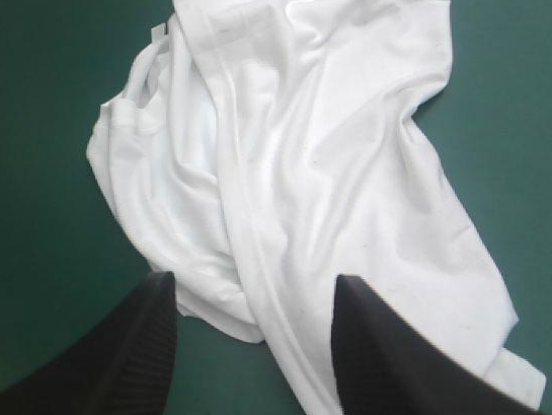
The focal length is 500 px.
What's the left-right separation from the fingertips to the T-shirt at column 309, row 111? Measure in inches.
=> The lateral shift required before the jaws line up with the T-shirt is 1.9 inches to the right.
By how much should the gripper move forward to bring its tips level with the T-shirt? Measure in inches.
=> Depth-wise, along the approach, the T-shirt lies in front of the fingers by 12.0 inches.
